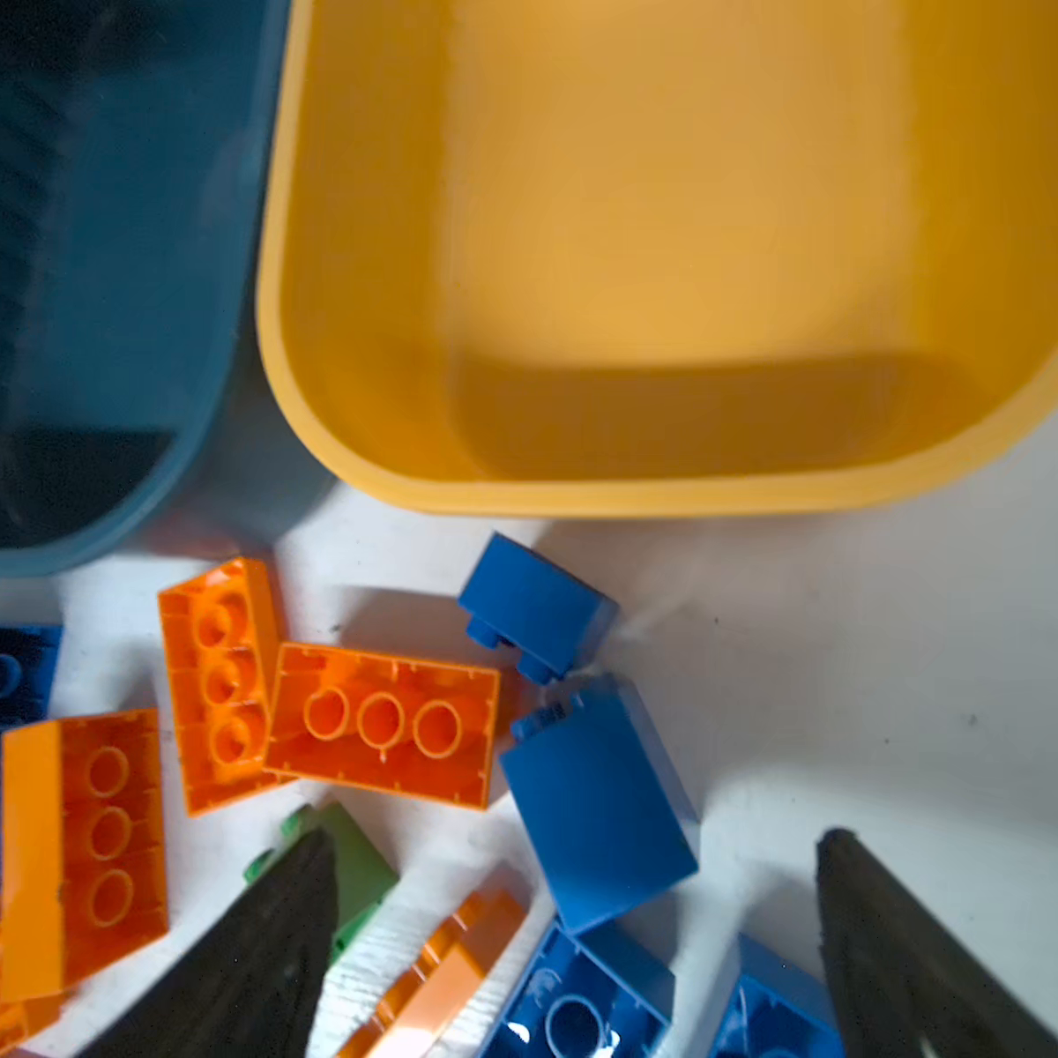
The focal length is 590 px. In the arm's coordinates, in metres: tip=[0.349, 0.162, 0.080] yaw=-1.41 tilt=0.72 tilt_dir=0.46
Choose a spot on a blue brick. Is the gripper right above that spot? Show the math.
Blue brick: at (599, 804)
Spot straight below the gripper: (614, 805)
Offset right in the picture ≈ -0.003 m
Offset up in the picture ≈ -0.001 m
Picture right, in the arm's axes = (cos(yaw), sin(yaw)) = (cos(-1.41), sin(-1.41)) = (0.160, -0.987)
Picture up, in the arm's axes = (-sin(yaw), cos(yaw)) = (0.987, 0.160)
Move = offset right × picture right + offset up × picture up = -0.003 × (0.160, -0.987) + (-0.001) × (0.987, 0.160) = (-0.001, 0.003) m
New position = tip + move = (0.349, 0.162) + (-0.001, 0.003) = (0.348, 0.165) m
Distance to move = √((-0.001)² + 0.003²) = 0.003 m
Lined up (within 0.02 m)? 0.003 < 0.02, so yes
